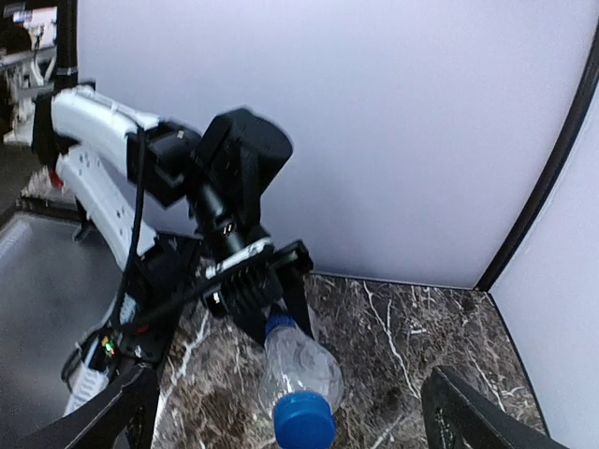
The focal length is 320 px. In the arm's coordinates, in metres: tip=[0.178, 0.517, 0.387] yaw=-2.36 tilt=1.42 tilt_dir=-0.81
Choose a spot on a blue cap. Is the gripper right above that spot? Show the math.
Blue cap: at (304, 423)
Going straight down, the gripper lands at: (275, 443)
Offset right in the image ≈ 0.014 m
Offset up in the image ≈ 0.009 m
Image right, in the arm's axes = (cos(yaw), sin(yaw)) = (cos(-2.36), sin(-2.36)) = (-0.710, -0.704)
Image up, in the arm's axes = (-sin(yaw), cos(yaw)) = (0.704, -0.710)
Move = offset right · image right + offset up · image up = 0.014 · (-0.710, -0.704) + 0.009 · (0.704, -0.710) = (-0.004, -0.016) m
Target = tip + move = (0.178, 0.517) + (-0.004, -0.016) = (0.174, 0.501) m
Length of the move = √((-0.004)² + (-0.016)²) = 0.016 m
Lined up (within 0.02 m)? 0.016 < 0.02, so yes
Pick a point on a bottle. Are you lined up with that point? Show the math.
Bottle: at (300, 393)
Going straight down, the gripper lands at: (275, 443)
Offset right in the image ≈ 0.013 m
Offset up in the image ≈ 0.027 m
Image right, in the arm's axes = (cos(yaw), sin(yaw)) = (cos(-2.36), sin(-2.36)) = (-0.710, -0.704)
Image up, in the arm's axes = (-sin(yaw), cos(yaw)) = (0.704, -0.710)
Move = offset right · image right + offset up · image up = 0.013 · (-0.710, -0.704) + 0.027 · (0.704, -0.710) = (0.010, -0.028) m
Target = tip + move = (0.178, 0.517) + (0.010, -0.028) = (0.188, 0.489) m
Length of the move = √(0.010² + (-0.028)²) = 0.030 m
Lined up (within 0.02 m)? 0.030 ≥ 0.02, so no
